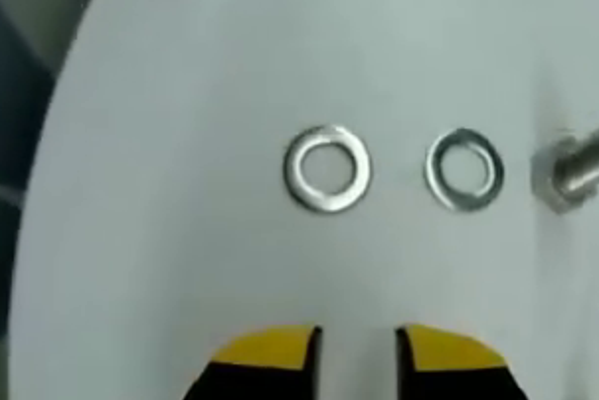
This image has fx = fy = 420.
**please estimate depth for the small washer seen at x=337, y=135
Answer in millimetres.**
172 mm

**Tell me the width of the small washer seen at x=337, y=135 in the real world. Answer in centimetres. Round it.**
3 cm

